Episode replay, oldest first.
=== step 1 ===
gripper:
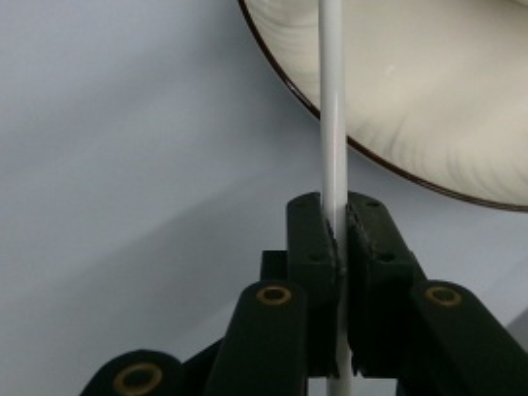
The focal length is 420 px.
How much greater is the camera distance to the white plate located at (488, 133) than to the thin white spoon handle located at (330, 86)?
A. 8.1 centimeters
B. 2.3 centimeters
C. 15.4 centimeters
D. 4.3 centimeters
D. 4.3 centimeters

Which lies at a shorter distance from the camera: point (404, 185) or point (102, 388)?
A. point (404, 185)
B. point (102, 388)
B. point (102, 388)

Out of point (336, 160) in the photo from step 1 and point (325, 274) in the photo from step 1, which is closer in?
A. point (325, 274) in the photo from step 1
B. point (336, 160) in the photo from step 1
A. point (325, 274) in the photo from step 1

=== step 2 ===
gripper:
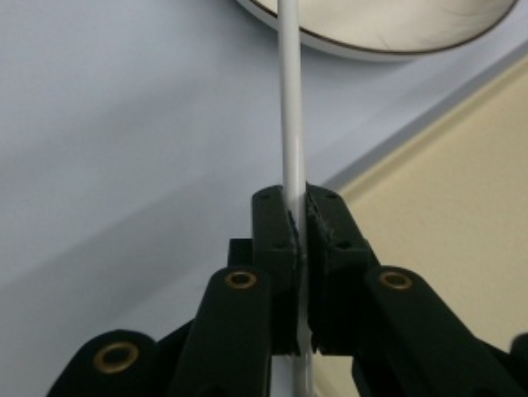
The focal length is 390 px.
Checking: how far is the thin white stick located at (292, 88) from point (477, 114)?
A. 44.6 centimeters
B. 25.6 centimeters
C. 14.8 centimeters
C. 14.8 centimeters

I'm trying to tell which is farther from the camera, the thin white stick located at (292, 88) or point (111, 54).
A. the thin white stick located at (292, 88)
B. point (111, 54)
B. point (111, 54)

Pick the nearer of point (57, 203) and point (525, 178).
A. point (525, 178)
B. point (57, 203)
B. point (57, 203)

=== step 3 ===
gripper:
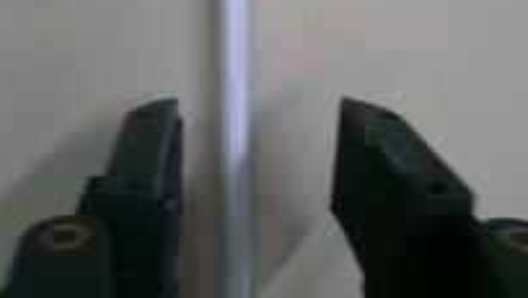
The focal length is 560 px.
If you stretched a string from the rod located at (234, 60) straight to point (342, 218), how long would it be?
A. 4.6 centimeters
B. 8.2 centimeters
A. 4.6 centimeters

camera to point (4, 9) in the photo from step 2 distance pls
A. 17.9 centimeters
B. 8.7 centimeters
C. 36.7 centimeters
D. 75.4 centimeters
A. 17.9 centimeters

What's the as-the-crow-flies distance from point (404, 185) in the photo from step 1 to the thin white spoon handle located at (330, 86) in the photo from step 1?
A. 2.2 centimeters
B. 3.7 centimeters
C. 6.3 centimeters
C. 6.3 centimeters

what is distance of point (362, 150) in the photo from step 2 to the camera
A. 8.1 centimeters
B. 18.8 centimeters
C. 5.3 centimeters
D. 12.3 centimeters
B. 18.8 centimeters

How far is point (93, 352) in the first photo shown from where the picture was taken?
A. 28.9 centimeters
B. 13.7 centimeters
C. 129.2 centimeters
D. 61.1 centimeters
B. 13.7 centimeters

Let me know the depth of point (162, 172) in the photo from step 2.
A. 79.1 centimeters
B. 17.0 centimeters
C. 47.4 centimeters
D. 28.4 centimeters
B. 17.0 centimeters

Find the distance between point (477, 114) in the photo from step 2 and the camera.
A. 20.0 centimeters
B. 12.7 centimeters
A. 20.0 centimeters

